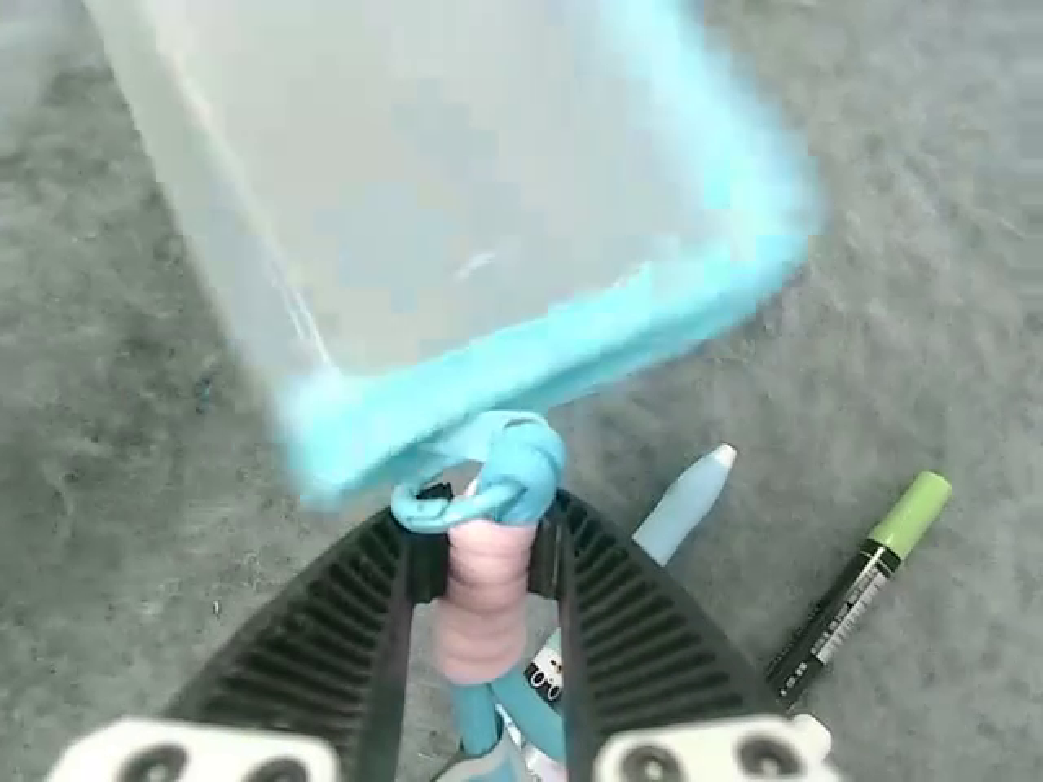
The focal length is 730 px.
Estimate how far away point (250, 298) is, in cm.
18.6
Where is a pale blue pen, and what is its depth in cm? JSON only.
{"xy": [685, 502], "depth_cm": 18.9}
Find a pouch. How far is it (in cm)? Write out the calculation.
Pixel: (440, 197)
Opposite edges: (192, 260), (707, 35)
Size in the image = √((707 − 192)² + (260 − 35)²) = 562 px
Physical size ≈ 15.3 cm
Depth = focal length × physical size / size in the image = 730 × 15.3 / 562 = 19.9 cm
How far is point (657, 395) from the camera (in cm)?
19.8
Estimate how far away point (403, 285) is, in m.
0.184
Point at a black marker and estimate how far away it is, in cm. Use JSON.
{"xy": [862, 577], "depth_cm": 19.4}
